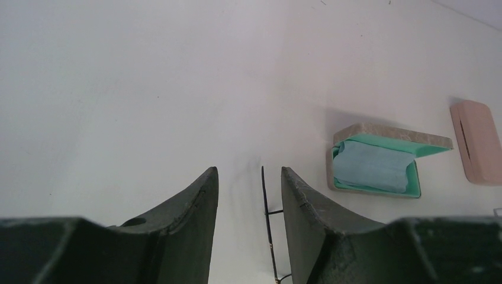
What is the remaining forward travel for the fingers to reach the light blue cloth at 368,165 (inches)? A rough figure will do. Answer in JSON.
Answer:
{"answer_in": 6}
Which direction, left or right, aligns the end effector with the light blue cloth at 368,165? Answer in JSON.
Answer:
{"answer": "right"}
